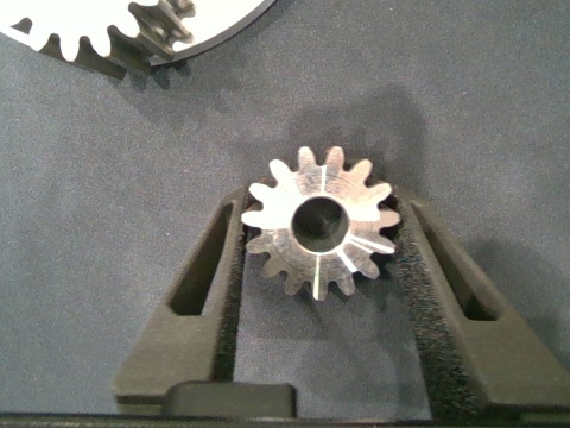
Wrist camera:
point (171, 158)/point (87, 50) closer to camera:
point (87, 50)
depth reading for point (494, 275):
0.13 metres
sensor-to-point (473, 117) distance:
0.12 metres
